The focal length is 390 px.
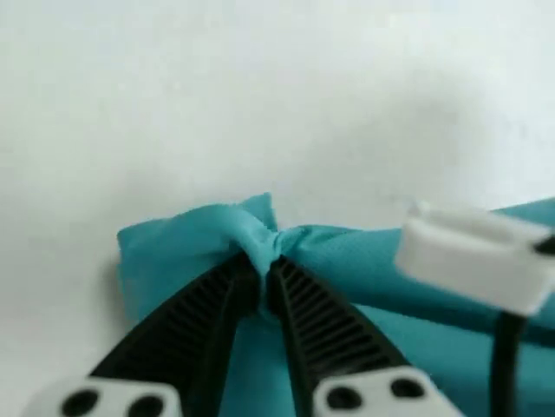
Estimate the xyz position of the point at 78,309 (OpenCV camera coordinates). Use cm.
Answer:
(-8.6, 4.4, 17.0)

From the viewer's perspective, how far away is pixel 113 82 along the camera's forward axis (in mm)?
179

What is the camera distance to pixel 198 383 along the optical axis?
81 millimetres

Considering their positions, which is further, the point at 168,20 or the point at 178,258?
the point at 168,20

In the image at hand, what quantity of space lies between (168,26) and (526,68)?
0.181 meters

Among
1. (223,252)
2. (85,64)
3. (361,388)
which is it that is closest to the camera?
(361,388)

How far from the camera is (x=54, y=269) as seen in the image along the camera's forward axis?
0.170 metres

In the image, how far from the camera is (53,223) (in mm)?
172

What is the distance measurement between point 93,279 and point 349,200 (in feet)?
0.396

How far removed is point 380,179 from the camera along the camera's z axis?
190 mm

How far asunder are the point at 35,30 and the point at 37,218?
0.278 ft

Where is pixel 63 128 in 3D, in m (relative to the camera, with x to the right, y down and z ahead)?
(-0.095, -0.036, 0.176)

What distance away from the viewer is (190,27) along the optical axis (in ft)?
0.605

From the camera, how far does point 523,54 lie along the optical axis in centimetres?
20.3

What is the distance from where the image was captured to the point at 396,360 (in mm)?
84

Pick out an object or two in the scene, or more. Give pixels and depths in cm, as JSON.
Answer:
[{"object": "teal shirt", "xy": [348, 261], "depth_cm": 14.5}]

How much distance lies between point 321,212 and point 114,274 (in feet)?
0.319

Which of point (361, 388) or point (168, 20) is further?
point (168, 20)
